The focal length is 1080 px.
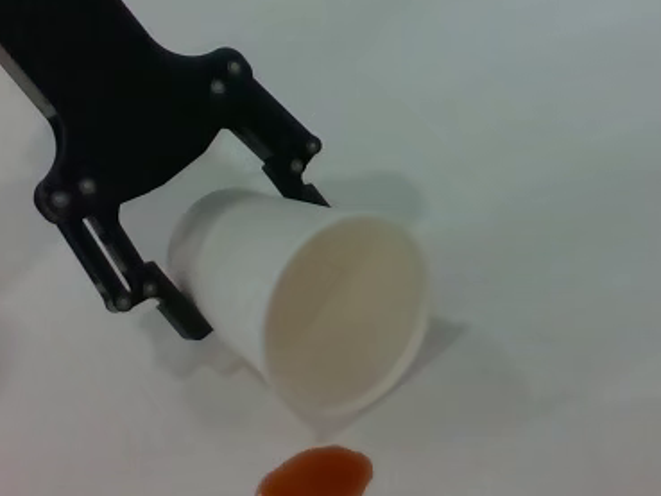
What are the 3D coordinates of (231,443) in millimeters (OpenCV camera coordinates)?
(-34, 68, 388)

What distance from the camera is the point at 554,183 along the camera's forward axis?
475 millimetres

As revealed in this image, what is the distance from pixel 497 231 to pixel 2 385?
205mm

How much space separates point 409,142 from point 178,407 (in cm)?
18.4

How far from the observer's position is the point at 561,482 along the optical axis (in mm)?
349

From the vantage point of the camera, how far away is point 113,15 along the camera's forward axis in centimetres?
35.0

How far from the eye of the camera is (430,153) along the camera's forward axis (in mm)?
510

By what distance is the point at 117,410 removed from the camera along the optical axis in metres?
0.412

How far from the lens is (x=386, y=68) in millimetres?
582

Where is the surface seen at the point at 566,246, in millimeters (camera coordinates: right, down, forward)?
(97, -1, 439)

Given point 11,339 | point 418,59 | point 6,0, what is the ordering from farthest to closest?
point 418,59
point 11,339
point 6,0

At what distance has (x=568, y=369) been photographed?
0.386 metres

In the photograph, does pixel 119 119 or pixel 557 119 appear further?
pixel 557 119

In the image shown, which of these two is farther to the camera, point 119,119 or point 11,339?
point 11,339

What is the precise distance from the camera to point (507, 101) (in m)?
0.536

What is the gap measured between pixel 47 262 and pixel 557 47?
0.280 m

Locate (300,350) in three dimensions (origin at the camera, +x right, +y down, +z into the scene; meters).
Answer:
(-0.010, 0.036, 0.383)

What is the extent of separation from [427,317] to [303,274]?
5.8 centimetres

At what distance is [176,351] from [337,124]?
0.165 meters

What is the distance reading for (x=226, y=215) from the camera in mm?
389

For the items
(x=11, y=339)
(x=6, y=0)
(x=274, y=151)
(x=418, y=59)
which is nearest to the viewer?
(x=6, y=0)

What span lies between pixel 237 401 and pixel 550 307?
0.404 ft

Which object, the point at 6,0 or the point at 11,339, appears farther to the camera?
the point at 11,339
